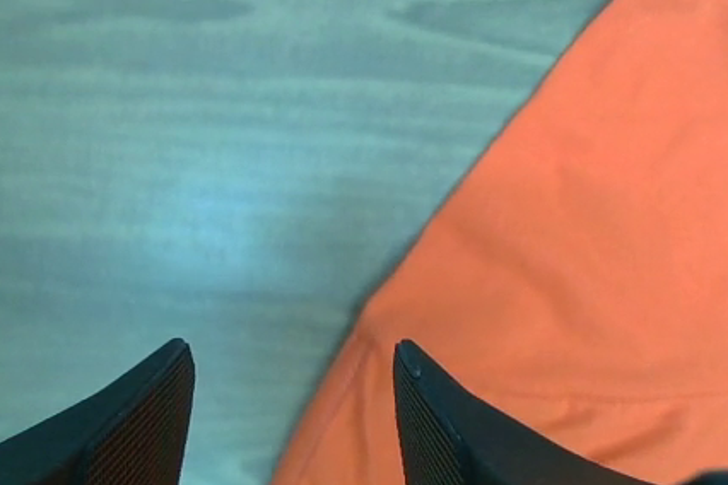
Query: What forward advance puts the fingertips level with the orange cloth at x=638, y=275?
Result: 6.9 cm
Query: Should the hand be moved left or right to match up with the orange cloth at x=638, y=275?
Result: right
